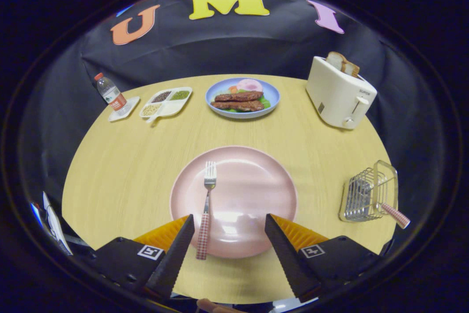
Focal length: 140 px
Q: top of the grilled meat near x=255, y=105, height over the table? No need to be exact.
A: 0.04 metres
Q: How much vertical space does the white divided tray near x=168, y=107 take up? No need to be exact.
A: 0.03 metres
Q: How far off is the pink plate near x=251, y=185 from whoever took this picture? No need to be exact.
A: 0.24 metres
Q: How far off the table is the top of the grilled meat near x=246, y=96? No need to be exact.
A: 0.05 metres
